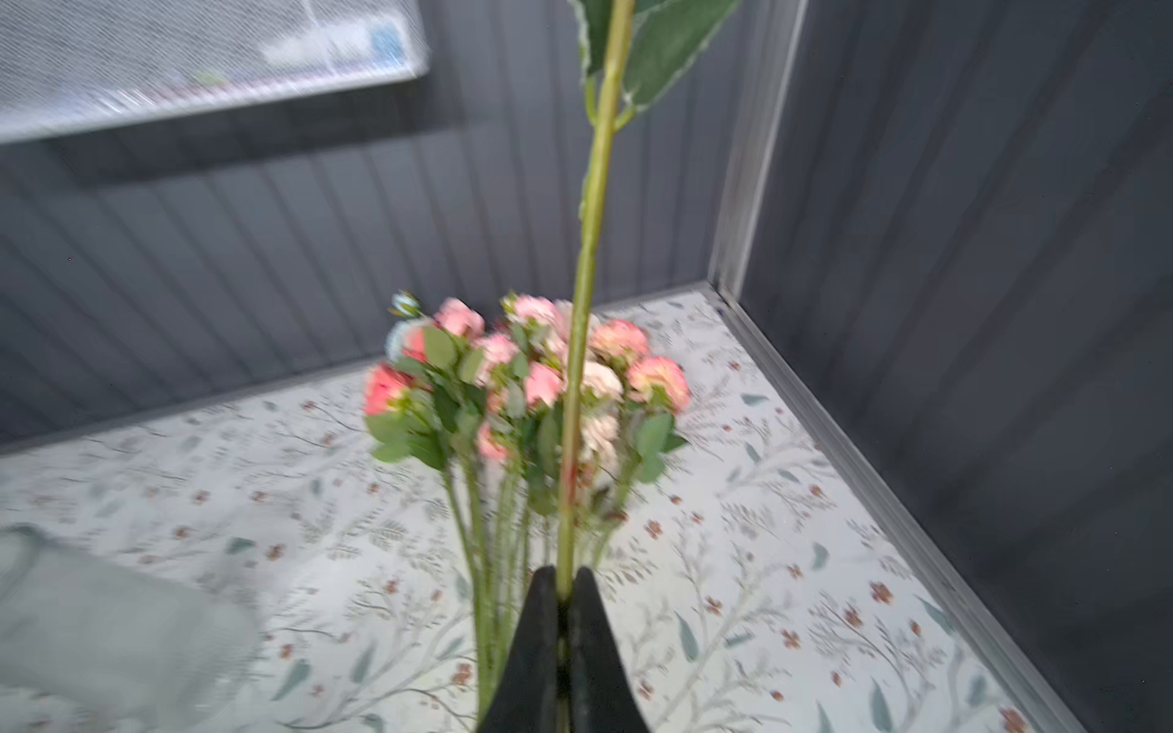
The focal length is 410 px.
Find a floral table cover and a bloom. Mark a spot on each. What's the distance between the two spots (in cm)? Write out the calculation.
Floral table cover: at (779, 624), depth ≈ 35.0 cm
Bloom: at (657, 372), depth ≈ 47.7 cm
Difference in the image plane ≈ 21.1 cm
Depth difference = 47.7 − 35.0 = 12.7 cm
Total distance = √(difference in the image plane² + depth difference²) = √(21.1² + 12.7²) = 24.6 cm
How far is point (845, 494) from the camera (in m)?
0.418
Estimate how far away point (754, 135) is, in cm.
53.7
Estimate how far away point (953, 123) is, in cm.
32.2
